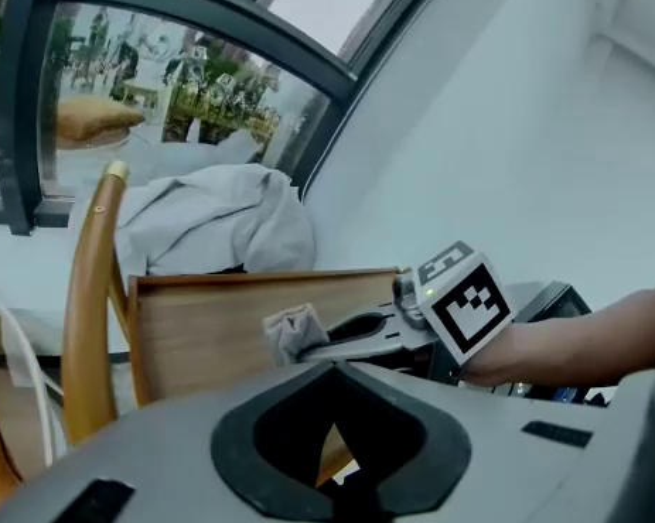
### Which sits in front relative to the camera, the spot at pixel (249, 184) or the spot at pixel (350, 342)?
the spot at pixel (350, 342)

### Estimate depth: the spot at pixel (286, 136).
roughly 813 mm

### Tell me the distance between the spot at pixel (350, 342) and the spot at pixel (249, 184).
roughly 539 mm

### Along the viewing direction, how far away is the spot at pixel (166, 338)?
roughly 202 mm

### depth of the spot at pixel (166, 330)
roughly 208 mm

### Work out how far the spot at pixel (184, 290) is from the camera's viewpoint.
roughly 253 mm

